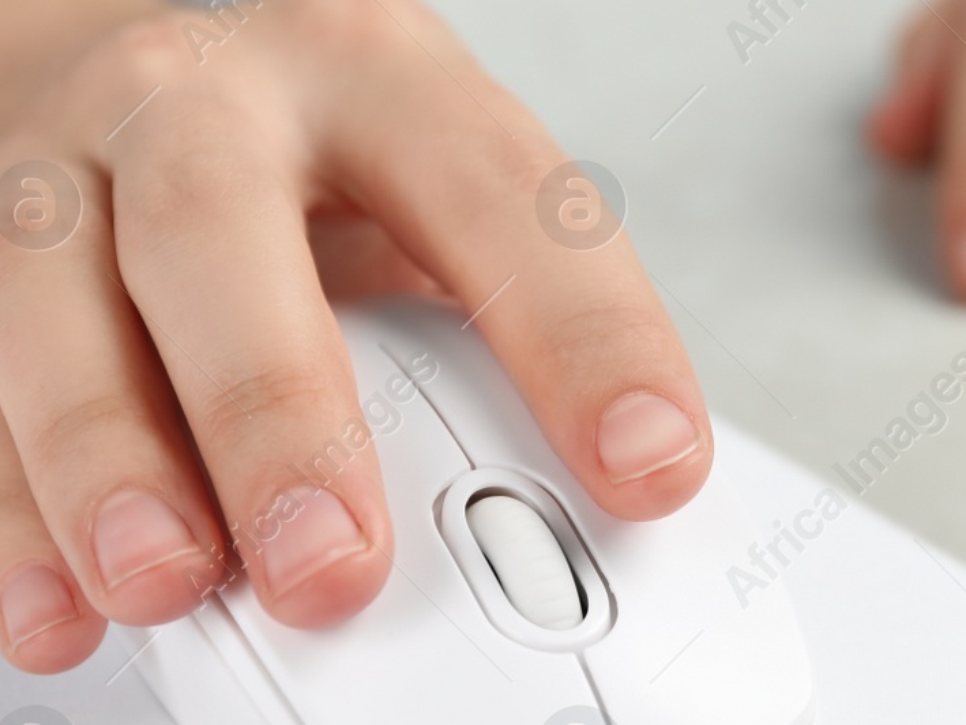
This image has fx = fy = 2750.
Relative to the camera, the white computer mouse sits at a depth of 25.7 cm.
